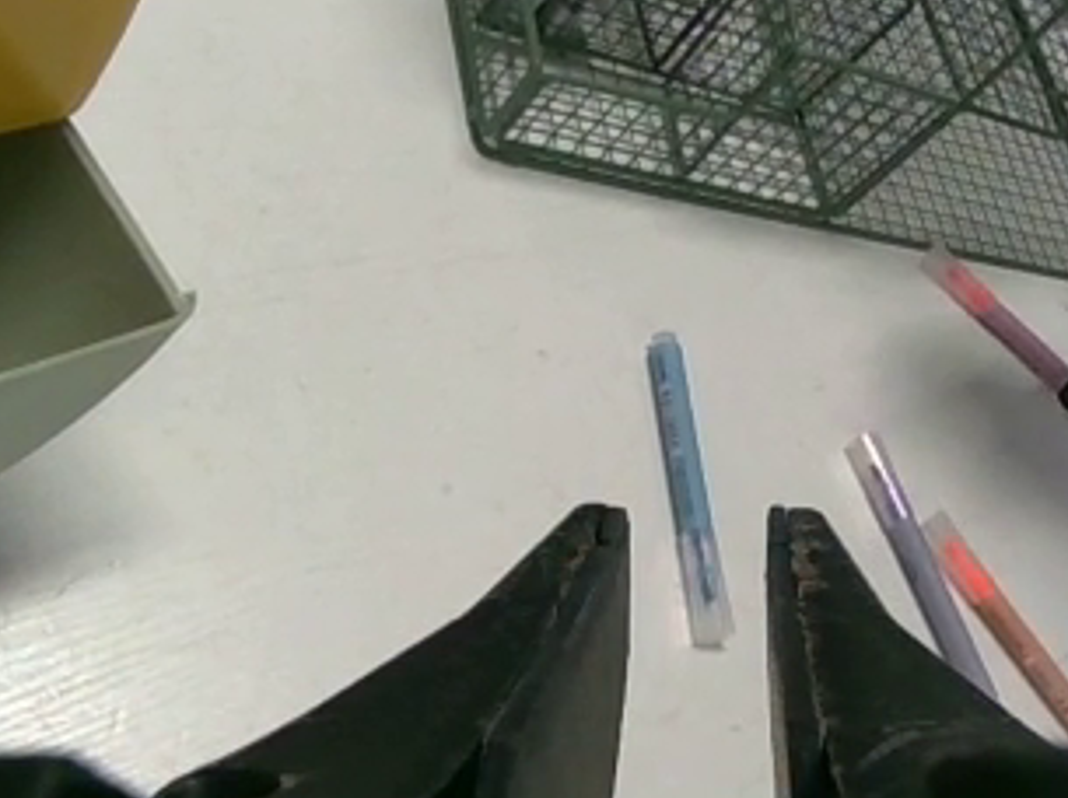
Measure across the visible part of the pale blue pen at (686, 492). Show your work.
True size ~ 11.6 cm
Edges: (657, 338), (715, 644)
Size in pixels = sqrt((715 - 657)**2 + (644 - 338)**2) = 311 px
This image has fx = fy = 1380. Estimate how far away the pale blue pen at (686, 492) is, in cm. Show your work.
Depth = focal length * true size / size in pixels = 1380 * 11.6 / 311 = 51.5 cm
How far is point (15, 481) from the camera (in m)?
0.35
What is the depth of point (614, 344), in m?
0.51
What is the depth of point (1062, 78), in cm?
83.2
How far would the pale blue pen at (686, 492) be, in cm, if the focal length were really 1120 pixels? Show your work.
Depth = focal length * true size / size in pixels = 1120 * 11.6 / 311 = 41.8 cm
